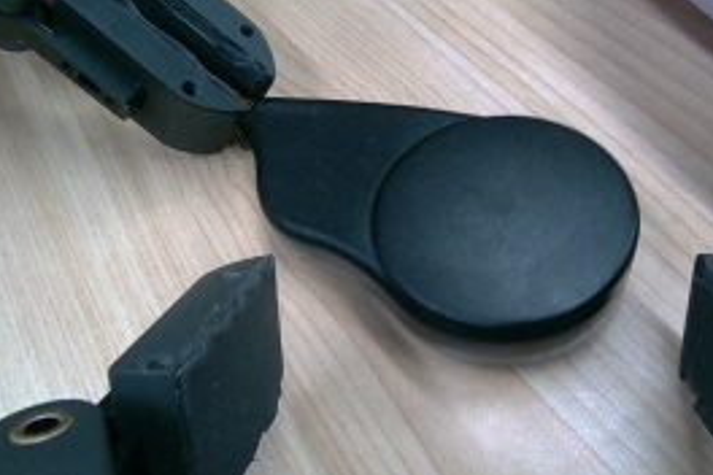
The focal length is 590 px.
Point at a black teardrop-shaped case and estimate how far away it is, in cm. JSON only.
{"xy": [476, 209], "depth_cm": 10.8}
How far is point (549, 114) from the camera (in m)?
0.14
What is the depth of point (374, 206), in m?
0.11
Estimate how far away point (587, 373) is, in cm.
10.6
